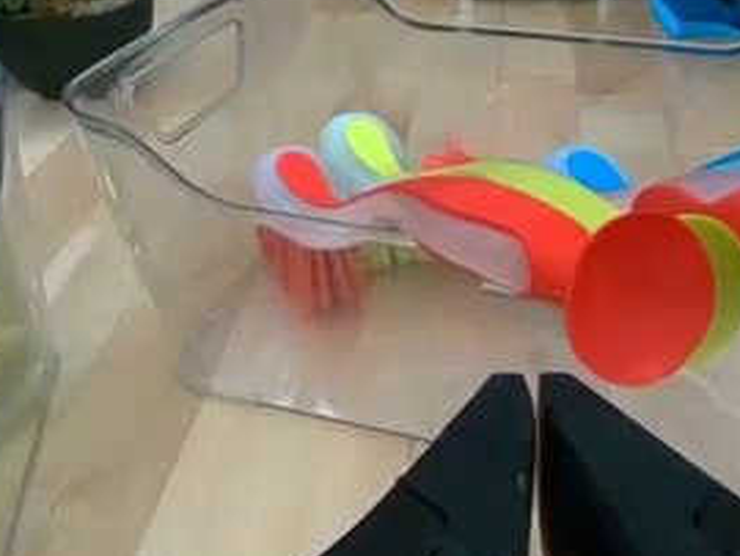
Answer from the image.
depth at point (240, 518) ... 26.7 centimeters
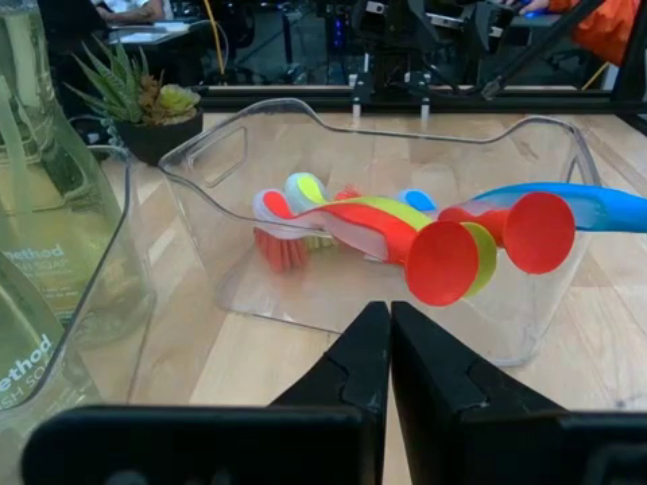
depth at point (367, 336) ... 8.4 centimeters
